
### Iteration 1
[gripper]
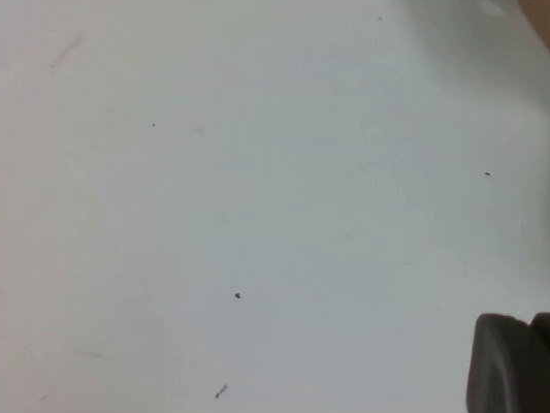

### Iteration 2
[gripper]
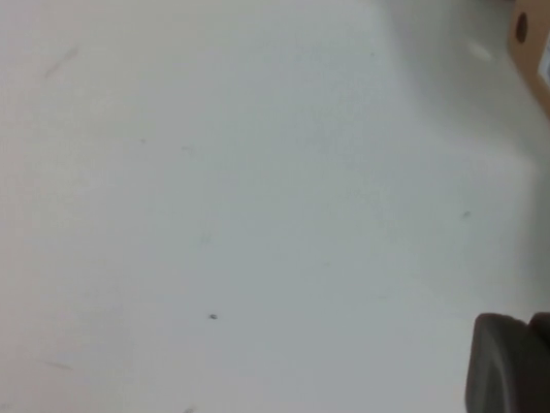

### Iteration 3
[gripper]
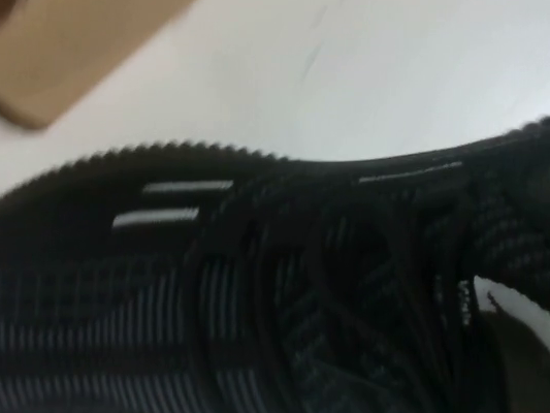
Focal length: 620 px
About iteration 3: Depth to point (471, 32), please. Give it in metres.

0.368 meters

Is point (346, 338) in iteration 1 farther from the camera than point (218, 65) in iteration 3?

no

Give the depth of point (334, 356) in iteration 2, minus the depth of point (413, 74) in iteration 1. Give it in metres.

-0.085 meters

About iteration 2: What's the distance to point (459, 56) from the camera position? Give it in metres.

0.385 meters

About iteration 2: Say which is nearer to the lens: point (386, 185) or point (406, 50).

point (386, 185)

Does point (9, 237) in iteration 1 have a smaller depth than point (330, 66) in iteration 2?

yes

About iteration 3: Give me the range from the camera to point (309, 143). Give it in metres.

0.364 meters

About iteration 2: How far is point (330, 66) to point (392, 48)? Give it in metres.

0.044 meters

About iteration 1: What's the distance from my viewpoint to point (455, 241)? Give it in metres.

0.283 meters

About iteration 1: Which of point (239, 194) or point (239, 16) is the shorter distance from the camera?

point (239, 194)

